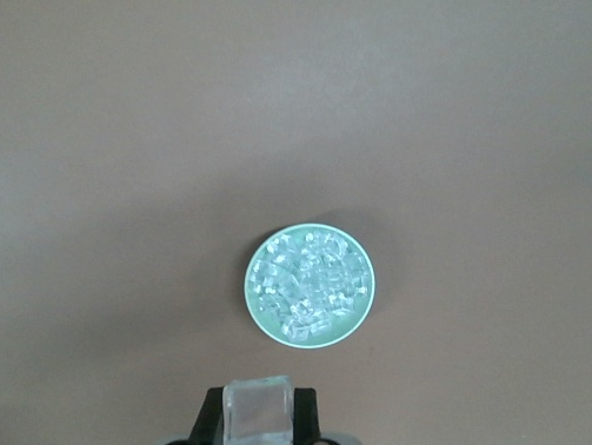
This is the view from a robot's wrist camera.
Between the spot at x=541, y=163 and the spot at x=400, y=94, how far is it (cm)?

17.9 cm

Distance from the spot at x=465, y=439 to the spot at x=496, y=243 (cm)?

26.1 cm

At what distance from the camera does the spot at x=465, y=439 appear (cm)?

57.3 cm

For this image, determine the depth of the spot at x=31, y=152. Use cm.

47.5 cm

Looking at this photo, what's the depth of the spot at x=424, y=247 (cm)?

52.1 cm

